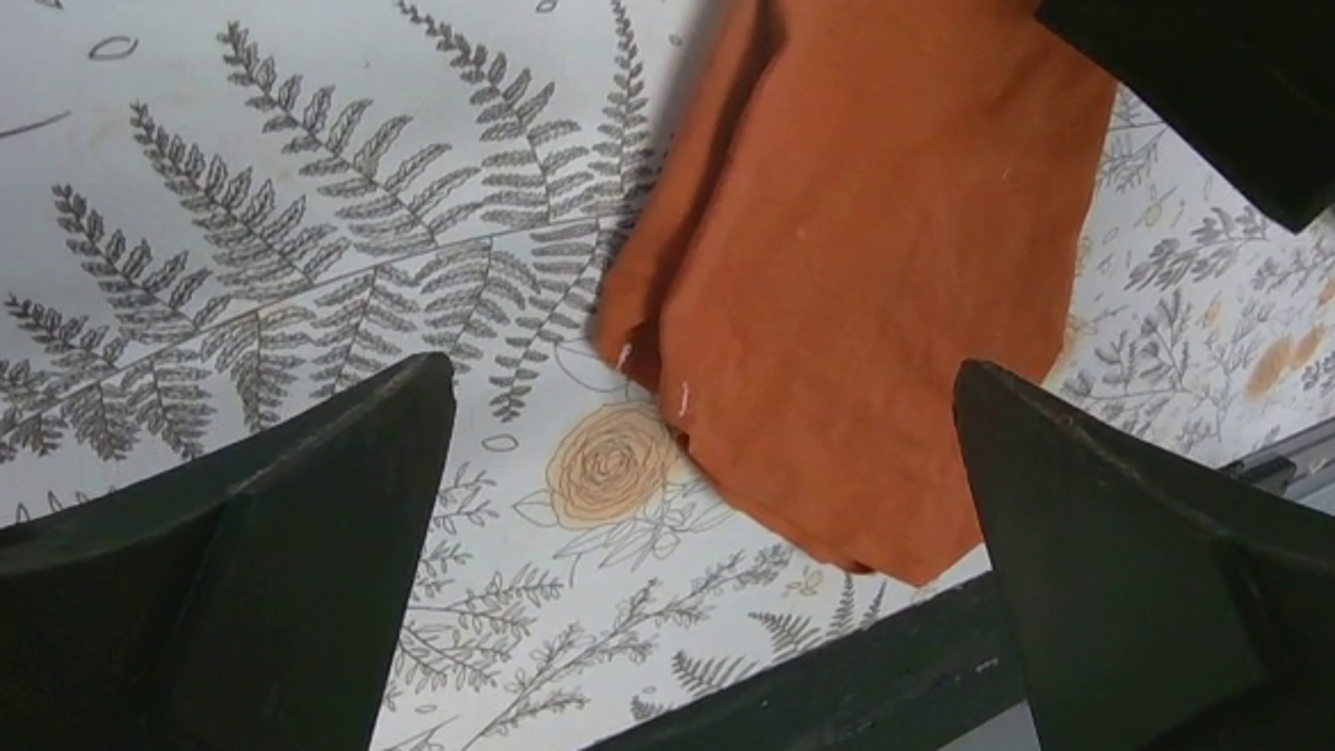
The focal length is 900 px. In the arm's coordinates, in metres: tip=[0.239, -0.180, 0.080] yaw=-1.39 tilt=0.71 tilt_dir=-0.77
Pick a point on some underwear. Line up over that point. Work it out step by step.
Underwear: at (888, 213)
Spot straight below the gripper: (535, 237)
Gap right in the image ≈ 0.100 m
Gap up in the image ≈ -0.017 m, ignoring height (the point only appears above the landing spot because of the viewpoint)
Image right, in the arm's axes = (cos(yaw), sin(yaw)) = (cos(-1.39), sin(-1.39)) = (0.180, -0.984)
Image up, in the arm's axes = (-sin(yaw), cos(yaw)) = (0.984, 0.180)
Move = gap right × image right + gap up × image up = 0.100 × (0.180, -0.984) + (-0.017) × (0.984, 0.180) = (0.001, -0.101) m
New position = tip + move = (0.239, -0.180) + (0.001, -0.101) = (0.240, -0.281) m
Distance to move = √(0.001² + (-0.101)²) = 0.101 m
Lined up to begin with (within 0.02 m)? 0.101 ≥ 0.02, so no
